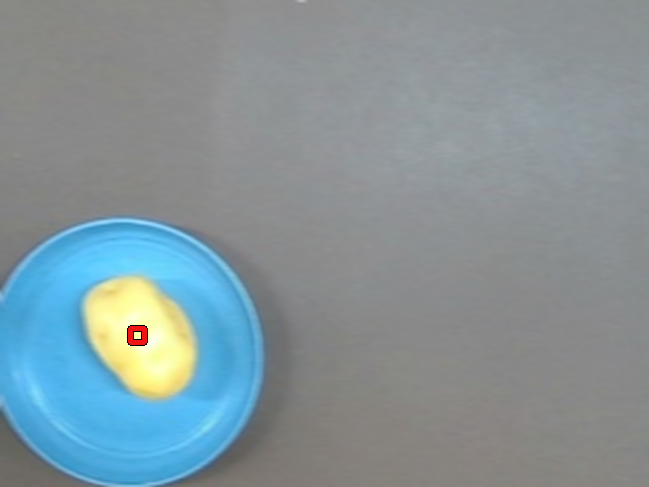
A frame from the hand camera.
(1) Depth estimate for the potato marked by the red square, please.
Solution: Approximately 597 millimeters
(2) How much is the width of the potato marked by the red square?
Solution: Approximately 65 millimeters
